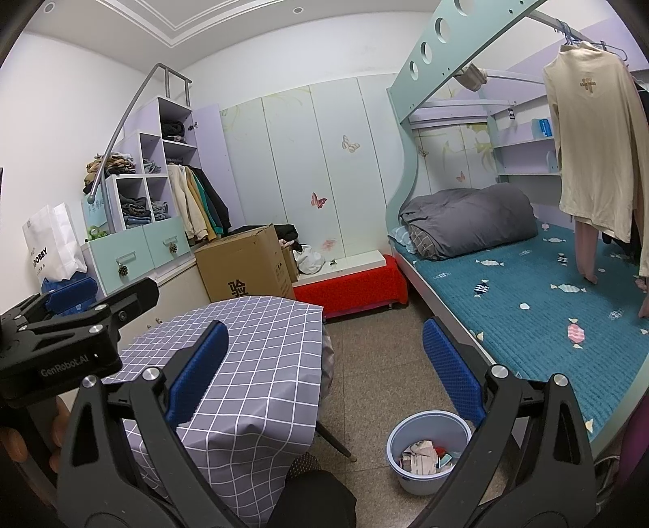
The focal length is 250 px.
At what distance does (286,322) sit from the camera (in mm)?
517

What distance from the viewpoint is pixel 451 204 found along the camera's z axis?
4.860 ft

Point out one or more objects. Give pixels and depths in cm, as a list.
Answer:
- table (243,358): 41.2 cm
- pale blue waste bin (426,451): 57.4 cm

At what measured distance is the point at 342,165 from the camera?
186.9 cm

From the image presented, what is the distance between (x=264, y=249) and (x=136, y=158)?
0.97 m

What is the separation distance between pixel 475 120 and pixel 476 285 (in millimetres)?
1604

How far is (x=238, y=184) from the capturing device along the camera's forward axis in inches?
75.45

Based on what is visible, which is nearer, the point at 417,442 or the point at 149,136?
the point at 417,442

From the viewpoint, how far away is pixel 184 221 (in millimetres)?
1404

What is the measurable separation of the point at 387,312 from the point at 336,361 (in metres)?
0.59

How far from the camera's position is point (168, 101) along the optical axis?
4.352ft

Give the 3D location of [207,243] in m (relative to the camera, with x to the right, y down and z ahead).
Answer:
(-0.814, -0.049, 1.578)

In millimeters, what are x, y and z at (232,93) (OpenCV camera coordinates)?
(-806, -1353, 1742)

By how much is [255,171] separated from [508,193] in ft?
6.11

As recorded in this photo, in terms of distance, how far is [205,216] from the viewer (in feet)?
4.94

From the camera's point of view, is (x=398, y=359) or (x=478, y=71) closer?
(x=478, y=71)

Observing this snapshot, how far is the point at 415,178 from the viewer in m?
1.85

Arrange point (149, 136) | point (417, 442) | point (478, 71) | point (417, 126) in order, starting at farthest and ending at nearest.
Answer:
point (417, 126), point (149, 136), point (478, 71), point (417, 442)
